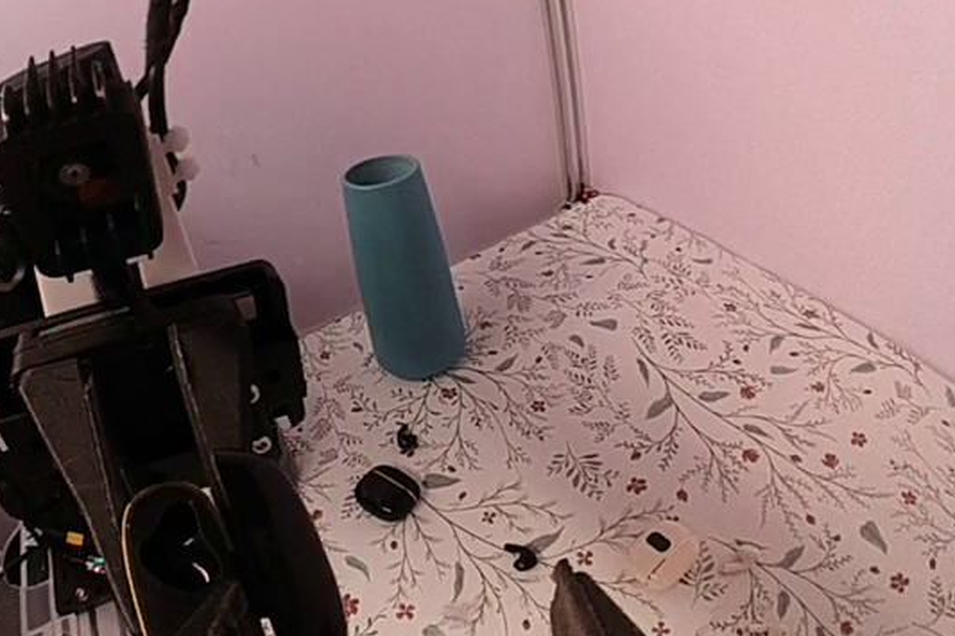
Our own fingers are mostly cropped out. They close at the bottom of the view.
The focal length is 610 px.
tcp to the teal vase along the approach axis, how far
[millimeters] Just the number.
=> 440
